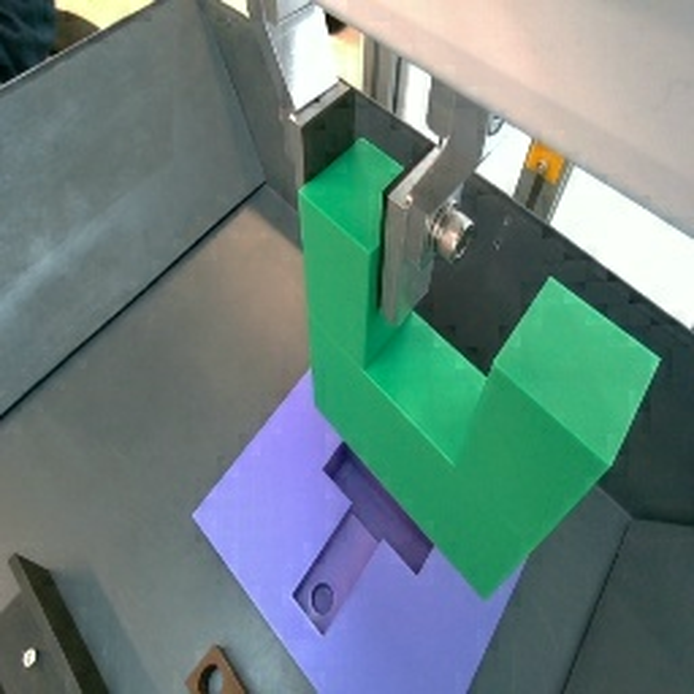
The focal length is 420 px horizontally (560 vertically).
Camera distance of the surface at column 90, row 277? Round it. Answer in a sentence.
I'd say 49 cm.
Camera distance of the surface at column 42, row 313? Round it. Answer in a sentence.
I'd say 47 cm.
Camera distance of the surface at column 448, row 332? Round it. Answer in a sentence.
I'd say 50 cm.
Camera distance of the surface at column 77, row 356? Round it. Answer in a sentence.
I'd say 49 cm.
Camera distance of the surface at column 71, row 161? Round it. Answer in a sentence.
I'd say 48 cm.
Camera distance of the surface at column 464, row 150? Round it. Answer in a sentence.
I'd say 10 cm.
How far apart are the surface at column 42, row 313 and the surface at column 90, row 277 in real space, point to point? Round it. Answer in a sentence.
The distance is about 6 cm.
